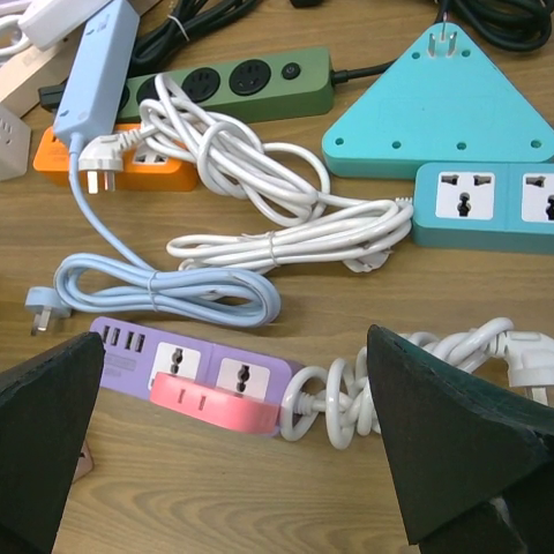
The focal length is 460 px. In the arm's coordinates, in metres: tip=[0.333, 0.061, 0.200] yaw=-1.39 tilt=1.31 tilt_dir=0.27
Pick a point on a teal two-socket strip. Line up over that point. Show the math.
Teal two-socket strip: pixel (518, 208)
Going straight down, the gripper lands at: (317, 407)
Error right in the image ≈ 0.135 m
Error up in the image ≈ 0.110 m
Image right, in the arm's axes = (cos(yaw), sin(yaw)) = (cos(-1.39), sin(-1.39)) = (0.180, -0.984)
Image up, in the arm's axes = (-sin(yaw), cos(yaw)) = (0.984, 0.180)
Move = error right × image right + error up × image up = 0.135 × (0.180, -0.984) + 0.110 × (0.984, 0.180) = (0.133, -0.113) m
New position = tip + move = (0.333, 0.061) + (0.133, -0.113) = (0.466, -0.052) m
Length of the move = √(0.133² + (-0.113)²) = 0.175 m
Lined up before moving (within 0.02 m)? 0.175 ≥ 0.02, so no
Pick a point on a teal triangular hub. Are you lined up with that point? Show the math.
Teal triangular hub: pixel (443, 110)
Going straight down, the gripper lands at: (317, 407)
Error right in the image ≈ 0.105 m
Error up in the image ≈ 0.191 m
Image right, in the arm's axes = (cos(yaw), sin(yaw)) = (cos(-1.39), sin(-1.39)) = (0.180, -0.984)
Image up, in the arm's axes = (-sin(yaw), cos(yaw)) = (0.984, 0.180)
Move = error right × image right + error up × image up = 0.105 × (0.180, -0.984) + 0.191 × (0.984, 0.180) = (0.207, -0.069) m
New position = tip + move = (0.333, 0.061) + (0.207, -0.069) = (0.540, -0.008) m
Length of the move = √(0.207² + (-0.069)²) = 0.218 m
Lined up (within 0.02 m)? 0.218 ≥ 0.02, so no
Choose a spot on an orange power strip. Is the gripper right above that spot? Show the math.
Orange power strip: pixel (120, 171)
Going straight down, the gripper lands at: (317, 407)
Error right in the image ≈ -0.142 m
Error up in the image ≈ 0.191 m
Image right, in the arm's axes = (cos(yaw), sin(yaw)) = (cos(-1.39), sin(-1.39)) = (0.180, -0.984)
Image up, in the arm's axes = (-sin(yaw), cos(yaw)) = (0.984, 0.180)
Move = error right × image right + error up × image up = -0.142 × (0.180, -0.984) + 0.191 × (0.984, 0.180) = (0.162, 0.174) m
New position = tip + move = (0.333, 0.061) + (0.162, 0.174) = (0.495, 0.235) m
Length of the move = √(0.162² + 0.174²) = 0.238 m
Lined up (within 0.02 m)? 0.238 ≥ 0.02, so no
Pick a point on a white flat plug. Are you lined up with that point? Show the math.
White flat plug: pixel (536, 358)
Going straight down, the gripper lands at: (317, 407)
Error right in the image ≈ 0.117 m
Error up in the image ≈ 0.013 m
Image right, in the arm's axes = (cos(yaw), sin(yaw)) = (cos(-1.39), sin(-1.39)) = (0.180, -0.984)
Image up, in the arm's axes = (-sin(yaw), cos(yaw)) = (0.984, 0.180)
Move = error right × image right + error up × image up = 0.117 × (0.180, -0.984) + 0.013 × (0.984, 0.180) = (0.034, -0.113) m
New position = tip + move = (0.333, 0.061) + (0.034, -0.113) = (0.367, -0.052) m
Length of the move = √(0.034² + (-0.113)²) = 0.118 m
Lined up (within 0.02 m)? 0.118 ≥ 0.02, so no
